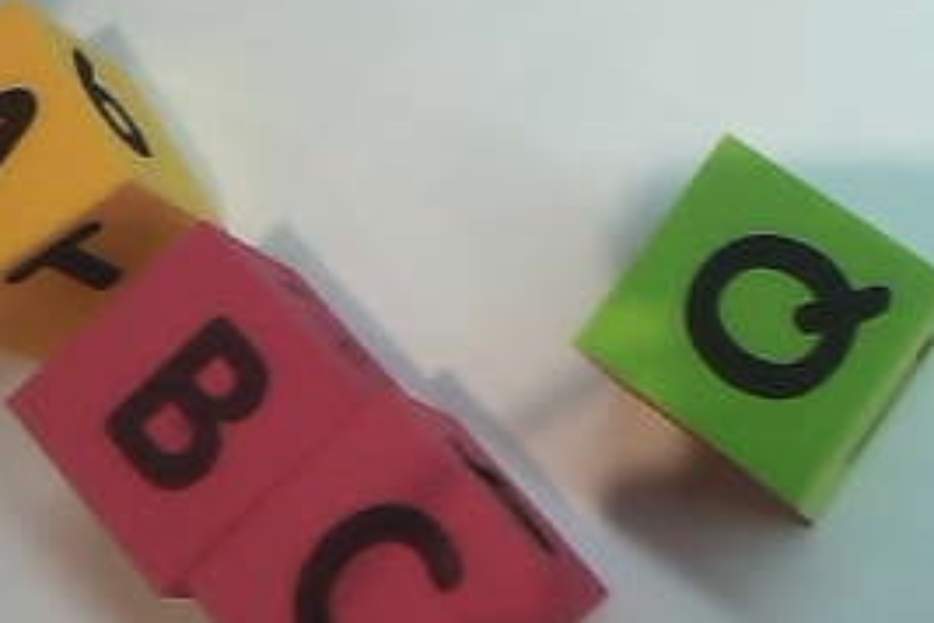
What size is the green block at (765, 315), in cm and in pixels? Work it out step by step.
True span: about 5.3 cm
Opposite edges: (654, 236), (890, 405)
Span in the image = sqrt((890 - 654)^2 + (405 - 236)^2) = 290 px
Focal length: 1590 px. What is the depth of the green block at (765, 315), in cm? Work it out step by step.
Depth = focal length * true span / span in the image = 1590 * 5.3 / 290 = 29.1 cm
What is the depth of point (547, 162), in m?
0.356
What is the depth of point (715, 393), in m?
0.286
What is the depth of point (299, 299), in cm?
32.0
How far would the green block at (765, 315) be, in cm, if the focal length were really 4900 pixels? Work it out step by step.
Depth = focal length * true span / span in the image = 4900 * 5.3 / 290 = 89.6 cm
